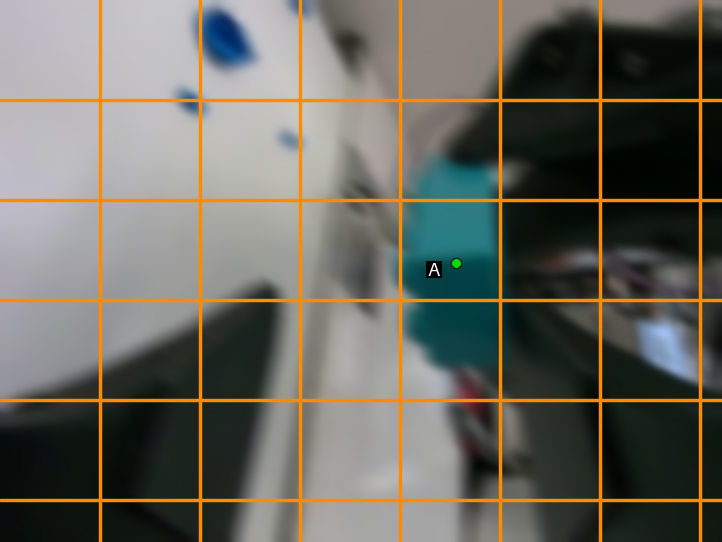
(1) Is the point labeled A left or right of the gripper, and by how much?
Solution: 16 millimetres right.
